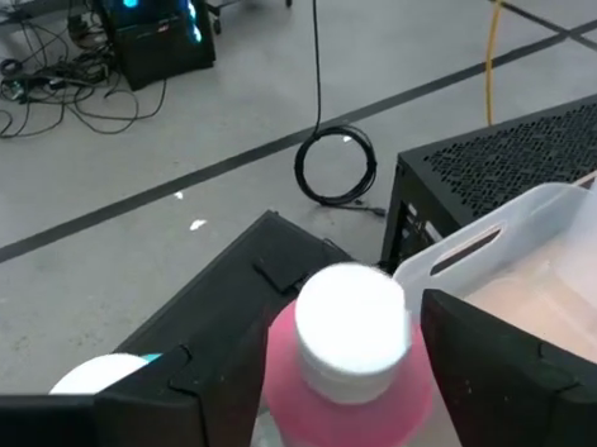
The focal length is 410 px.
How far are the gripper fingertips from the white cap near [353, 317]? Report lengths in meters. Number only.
0.019
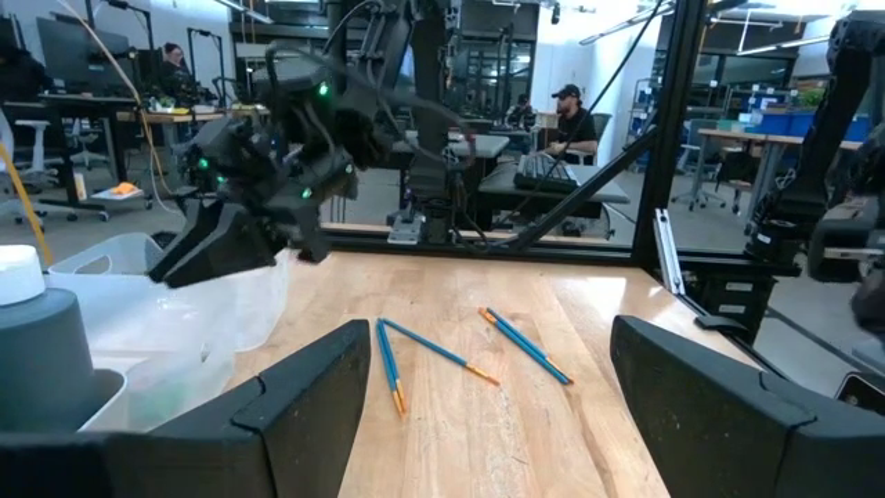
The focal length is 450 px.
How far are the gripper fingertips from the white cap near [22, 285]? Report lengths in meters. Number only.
0.238
